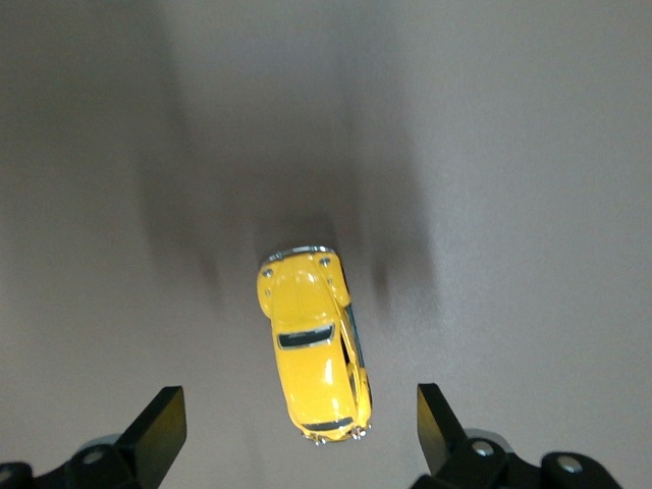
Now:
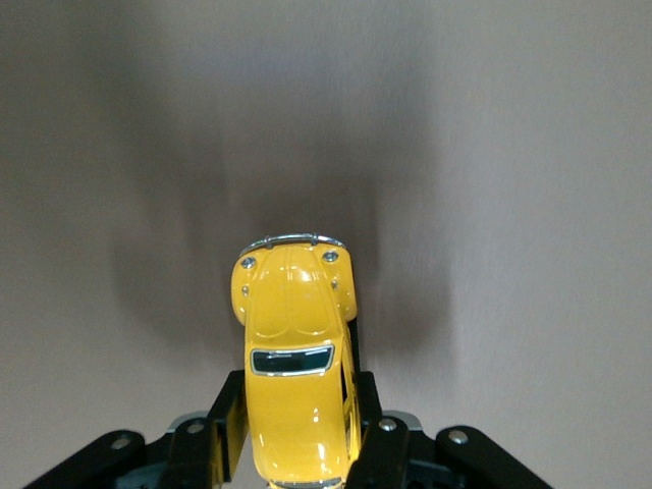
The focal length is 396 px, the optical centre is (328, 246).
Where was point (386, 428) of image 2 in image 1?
on the gripper
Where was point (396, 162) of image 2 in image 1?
[375, 263]
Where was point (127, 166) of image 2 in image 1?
[185, 273]
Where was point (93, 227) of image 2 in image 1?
[162, 316]
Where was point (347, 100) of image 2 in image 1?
[337, 222]
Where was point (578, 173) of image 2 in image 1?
[505, 264]
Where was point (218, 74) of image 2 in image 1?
[245, 208]
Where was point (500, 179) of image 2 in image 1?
[449, 271]
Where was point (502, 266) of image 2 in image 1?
[456, 331]
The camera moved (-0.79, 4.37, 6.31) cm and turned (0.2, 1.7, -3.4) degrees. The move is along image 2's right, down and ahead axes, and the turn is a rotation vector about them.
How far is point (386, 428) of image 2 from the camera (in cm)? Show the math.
In image 1: it moves with the camera, so can't triangulate
Depth by eye: about 11.3 cm
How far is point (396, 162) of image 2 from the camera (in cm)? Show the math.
In image 1: (375, 263)
Lens distortion: small
With the camera's turn undone = (375, 263) rotated by (-0.2, -1.7, 3.4) degrees = (362, 267)
Parallax in y = 267 - 162 = 105 px
Pixels from centre = 267 - 246 = 21 px
Depth = (focal length * move down - pixels from centre * move ahead) / parallax = (396 * 4.37 - 21 * 6.31) / 105 = (1730.52 - 132.51) / 105 = 1598.01 / 105 = 15.2 cm
